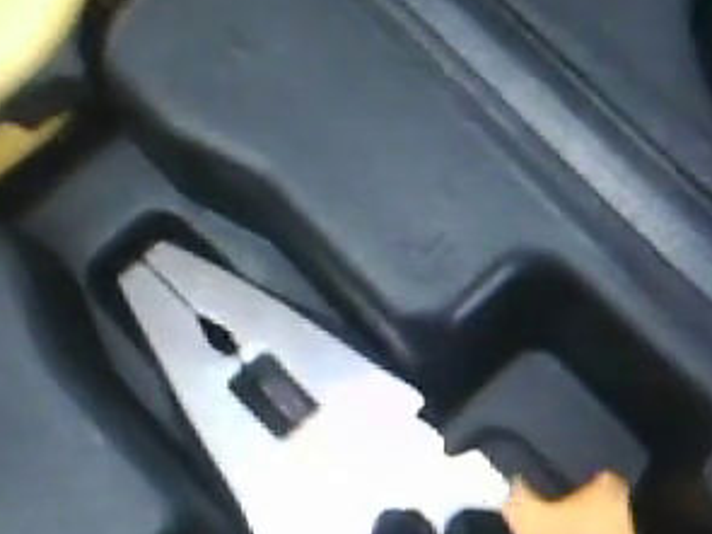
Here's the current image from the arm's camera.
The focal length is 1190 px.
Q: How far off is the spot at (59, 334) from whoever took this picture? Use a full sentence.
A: Looking through the camera, the spot at (59, 334) is about 13.9 cm away.
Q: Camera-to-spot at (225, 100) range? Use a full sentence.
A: By my estimate, the spot at (225, 100) is 14.2 cm from the camera.
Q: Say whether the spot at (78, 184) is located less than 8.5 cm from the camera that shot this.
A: No
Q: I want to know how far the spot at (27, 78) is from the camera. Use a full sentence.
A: Measured from the camera, the spot at (27, 78) is 14.5 cm away.
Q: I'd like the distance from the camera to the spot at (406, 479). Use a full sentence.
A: The distance from the camera to the spot at (406, 479) is 14.1 cm.
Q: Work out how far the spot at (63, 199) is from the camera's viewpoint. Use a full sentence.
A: In camera coordinates, the spot at (63, 199) has a depth of 16.1 cm.
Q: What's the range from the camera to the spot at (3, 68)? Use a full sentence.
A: Looking through the camera, the spot at (3, 68) is about 14.3 cm away.
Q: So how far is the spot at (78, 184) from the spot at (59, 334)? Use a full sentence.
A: The estimated distance from the spot at (59, 334) to the spot at (78, 184) is 2.9 cm.
